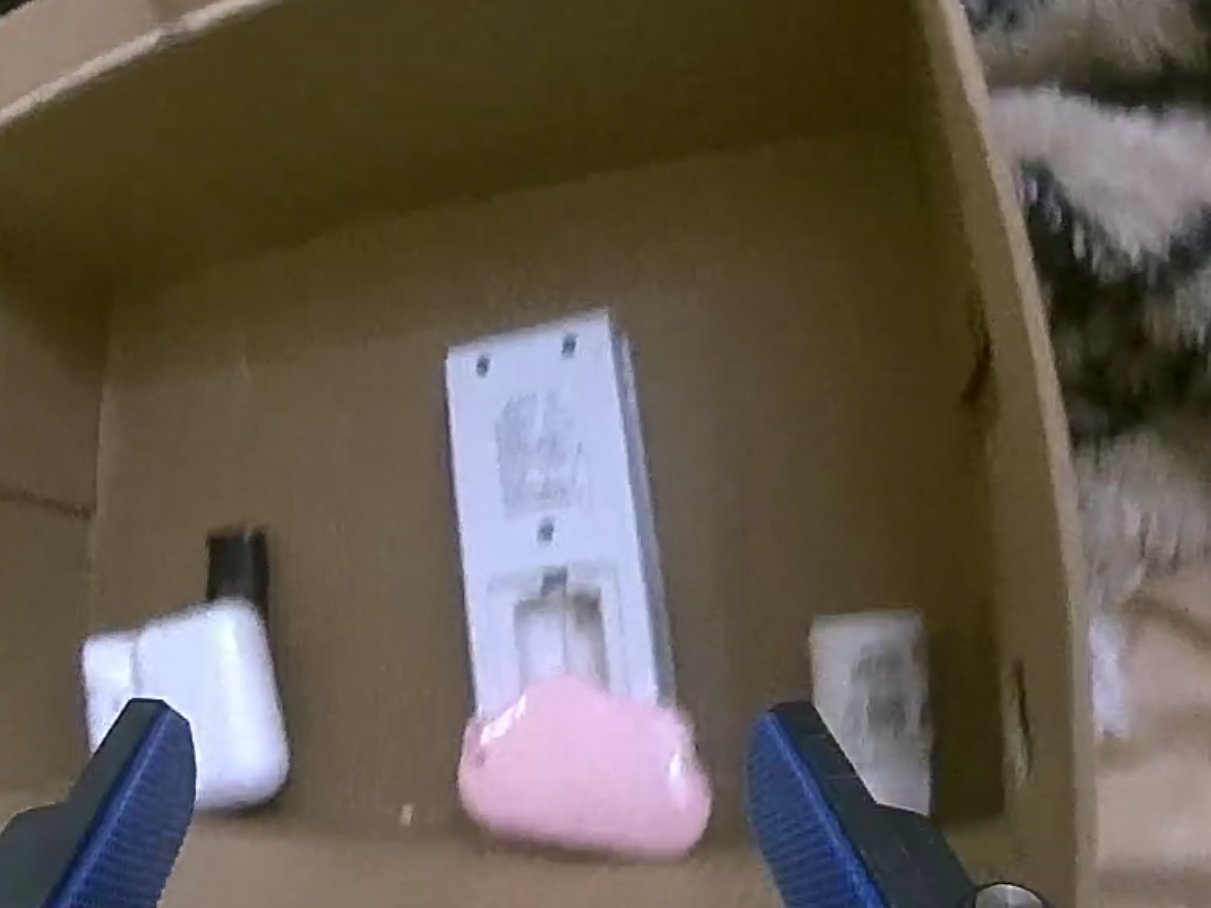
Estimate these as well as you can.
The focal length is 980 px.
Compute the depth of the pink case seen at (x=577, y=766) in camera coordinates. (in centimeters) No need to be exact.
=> Looks like 20 cm.
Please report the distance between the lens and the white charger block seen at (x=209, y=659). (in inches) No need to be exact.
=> I'd say 10 in.
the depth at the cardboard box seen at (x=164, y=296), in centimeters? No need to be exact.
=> Approximately 32 cm.
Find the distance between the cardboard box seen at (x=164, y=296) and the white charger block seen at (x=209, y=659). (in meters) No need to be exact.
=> Approximately 0.14 m.
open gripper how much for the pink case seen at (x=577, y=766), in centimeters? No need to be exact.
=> My estimate is 4 cm.
